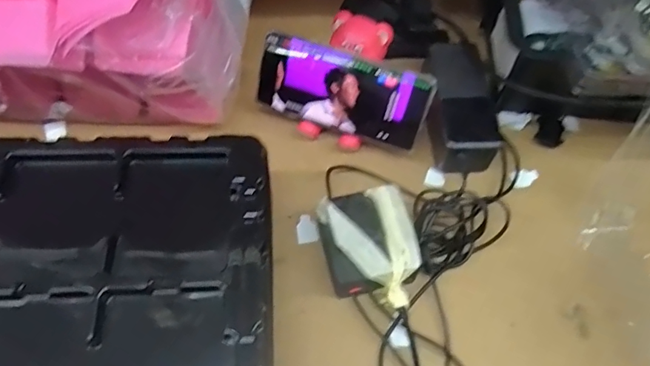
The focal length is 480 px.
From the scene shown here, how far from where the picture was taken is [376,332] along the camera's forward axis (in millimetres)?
399

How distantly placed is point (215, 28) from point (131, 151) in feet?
0.45

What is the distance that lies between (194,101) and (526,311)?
1.116 feet

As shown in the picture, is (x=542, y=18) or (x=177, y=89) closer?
(x=177, y=89)

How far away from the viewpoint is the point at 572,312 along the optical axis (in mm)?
412

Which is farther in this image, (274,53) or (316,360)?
(274,53)

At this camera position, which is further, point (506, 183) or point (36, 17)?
point (506, 183)

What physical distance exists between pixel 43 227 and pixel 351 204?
0.941 feet

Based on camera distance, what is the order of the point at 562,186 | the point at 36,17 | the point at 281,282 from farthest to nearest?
1. the point at 562,186
2. the point at 281,282
3. the point at 36,17

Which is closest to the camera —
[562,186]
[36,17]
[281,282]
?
[36,17]

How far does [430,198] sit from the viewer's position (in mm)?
425

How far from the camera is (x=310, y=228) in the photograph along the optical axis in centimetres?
44.7

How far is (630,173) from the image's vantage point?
0.45 metres

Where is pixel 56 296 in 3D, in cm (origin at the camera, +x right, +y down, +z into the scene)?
(-17.3, 7.3, 31.0)

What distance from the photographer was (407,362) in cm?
38.2

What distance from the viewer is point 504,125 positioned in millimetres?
502

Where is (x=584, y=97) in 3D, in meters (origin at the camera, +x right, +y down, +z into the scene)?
(0.220, -0.073, 0.409)

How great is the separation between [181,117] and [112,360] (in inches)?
9.79

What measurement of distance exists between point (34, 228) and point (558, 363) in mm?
470

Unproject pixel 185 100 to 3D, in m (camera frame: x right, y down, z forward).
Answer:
(-0.120, -0.071, 0.415)

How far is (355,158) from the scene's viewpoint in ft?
1.58

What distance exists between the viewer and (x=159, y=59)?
0.38m

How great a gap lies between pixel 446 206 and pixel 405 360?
13.3cm
